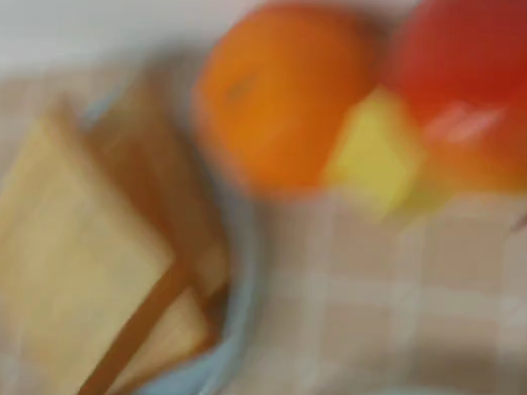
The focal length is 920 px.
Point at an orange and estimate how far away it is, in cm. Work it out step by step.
Pixel: (293, 65)
Edges: (236, 179), (327, 2)
Size in the image = sqrt((327 - 236)^2 + (179 - 2)^2) = 199 px
Physical size: about 7.7 cm
Distance from the camera = focal length * physical size / size in the image = 920 * 7.7 / 199 = 35.6 cm
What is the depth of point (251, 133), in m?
0.344
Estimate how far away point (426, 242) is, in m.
0.351
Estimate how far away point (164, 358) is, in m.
0.408
